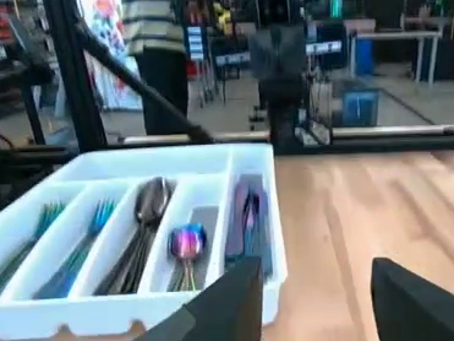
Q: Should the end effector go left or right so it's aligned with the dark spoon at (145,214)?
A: left
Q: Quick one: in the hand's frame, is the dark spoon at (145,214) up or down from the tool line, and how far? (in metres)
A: 0.117 metres down
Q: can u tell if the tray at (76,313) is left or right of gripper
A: left
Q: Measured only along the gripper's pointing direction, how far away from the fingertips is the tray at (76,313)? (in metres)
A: approx. 0.161 metres
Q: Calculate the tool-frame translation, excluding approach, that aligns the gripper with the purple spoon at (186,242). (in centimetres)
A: 10.7 centimetres to the left and 11.8 centimetres down
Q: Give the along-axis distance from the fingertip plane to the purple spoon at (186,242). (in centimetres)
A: approx. 27.4 centimetres
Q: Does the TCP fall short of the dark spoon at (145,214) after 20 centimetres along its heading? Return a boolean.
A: true
